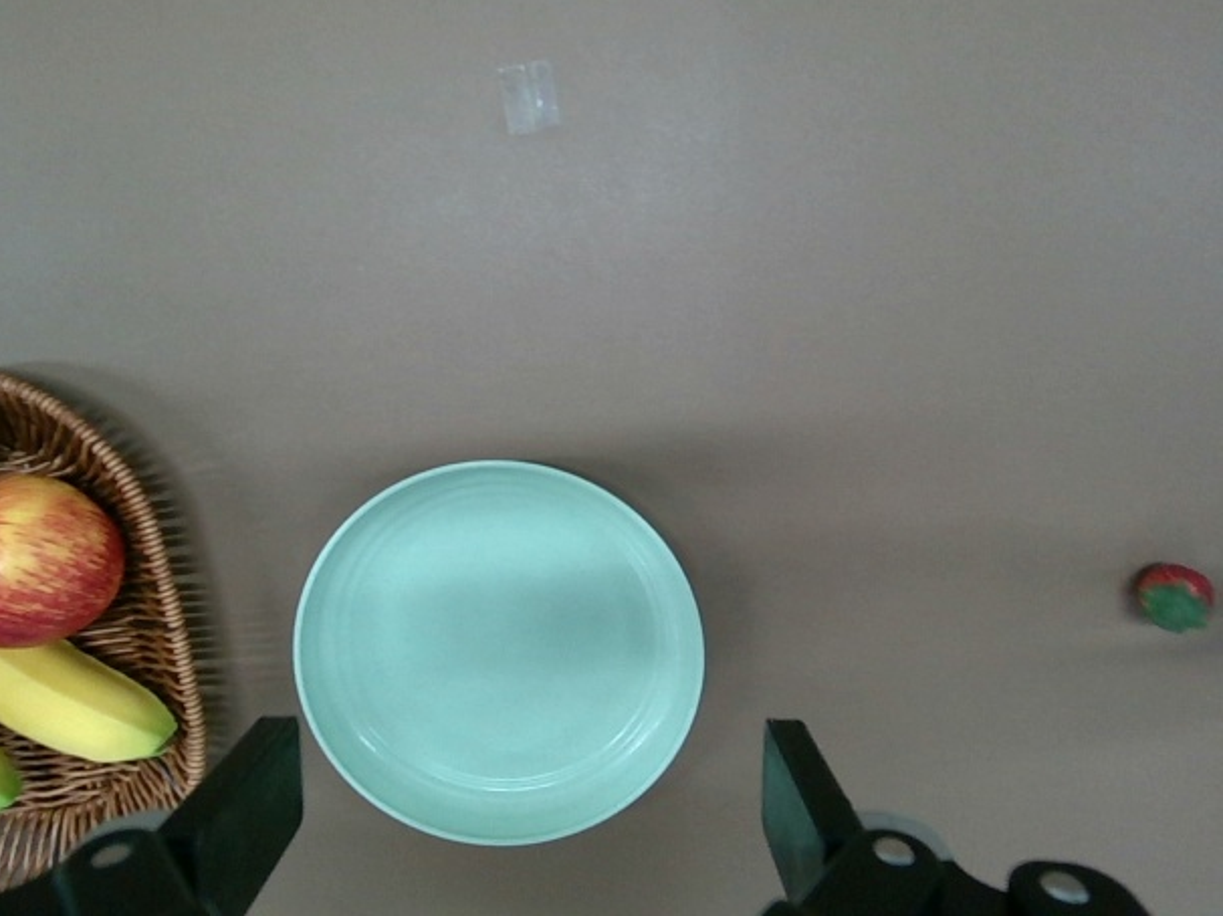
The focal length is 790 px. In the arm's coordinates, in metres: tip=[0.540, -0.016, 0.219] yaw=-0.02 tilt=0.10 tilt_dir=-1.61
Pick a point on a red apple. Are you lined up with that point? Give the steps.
Red apple: pixel (23, 559)
Spot straight below the gripper: (562, 487)
Offset right in the image ≈ -0.220 m
Offset up in the image ≈ -0.010 m
Image right, in the arm's axes = (cos(yaw), sin(yaw)) = (cos(-0.02), sin(-0.02)) = (1.000, -0.020)
Image up, in the arm's axes = (-sin(yaw), cos(yaw)) = (0.020, 1.000)
Move = offset right × image right + offset up × image up = -0.220 × (1.000, -0.020) + (-0.010) × (0.020, 1.000) = (-0.220, -0.006) m
Target = tip + move = (0.540, -0.016) + (-0.220, -0.006) = (0.320, -0.022) m
Length of the move = √((-0.220)² + (-0.006)²) = 0.220 m
Lined up (within 0.02 m)? 0.220 ≥ 0.02, so no
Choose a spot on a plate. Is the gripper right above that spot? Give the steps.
Plate: pixel (499, 646)
Spot straight below the gripper: (562, 487)
Offset right in the image ≈ -0.035 m
Offset up in the image ≈ -0.086 m
Image right, in the arm's axes = (cos(yaw), sin(yaw)) = (cos(-0.02), sin(-0.02)) = (1.000, -0.020)
Image up, in the arm's axes = (-sin(yaw), cos(yaw)) = (0.020, 1.000)
Move = offset right × image right + offset up × image up = -0.035 × (1.000, -0.020) + (-0.086) × (0.020, 1.000) = (-0.037, -0.085) m
Target = tip + move = (0.540, -0.016) + (-0.037, -0.085) = (0.503, -0.101) m
Length of the move = √((-0.037)² + (-0.085)²) = 0.093 m
Lined up (within 0.02 m)? 0.093 ≥ 0.02, so no
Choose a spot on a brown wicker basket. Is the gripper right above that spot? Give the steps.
Brown wicker basket: pixel (166, 610)
Spot straight below the gripper: (562, 487)
Offset right in the image ≈ -0.186 m
Offset up in the image ≈ -0.050 m
Image right, in the arm's axes = (cos(yaw), sin(yaw)) = (cos(-0.02), sin(-0.02)) = (1.000, -0.020)
Image up, in the arm's axes = (-sin(yaw), cos(yaw)) = (0.020, 1.000)
Move = offset right × image right + offset up × image up = -0.186 × (1.000, -0.020) + (-0.050) × (0.020, 1.000) = (-0.187, -0.046) m
Target = tip + move = (0.540, -0.016) + (-0.187, -0.046) = (0.353, -0.062) m
Length of the move = √((-0.187)² + (-0.046)²) = 0.193 m
Lined up (within 0.02 m)? 0.193 ≥ 0.02, so no
